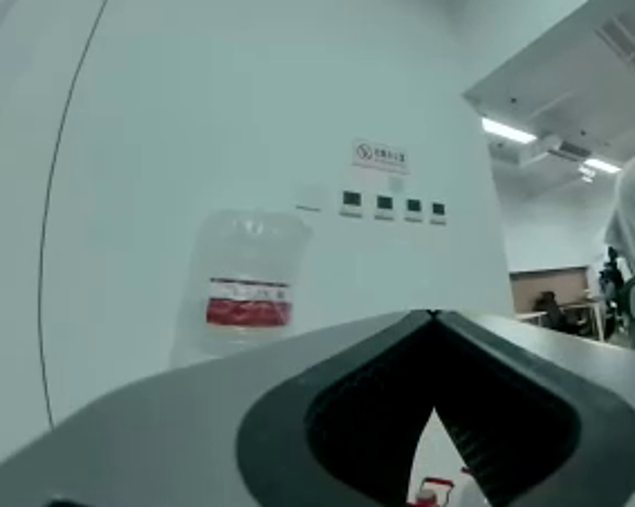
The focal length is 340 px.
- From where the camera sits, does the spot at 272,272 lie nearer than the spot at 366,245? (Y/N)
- Y
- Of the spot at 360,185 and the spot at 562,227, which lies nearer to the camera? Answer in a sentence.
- The spot at 360,185 is the nearer one.
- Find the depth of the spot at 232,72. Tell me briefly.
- About 1.17 m from the camera.
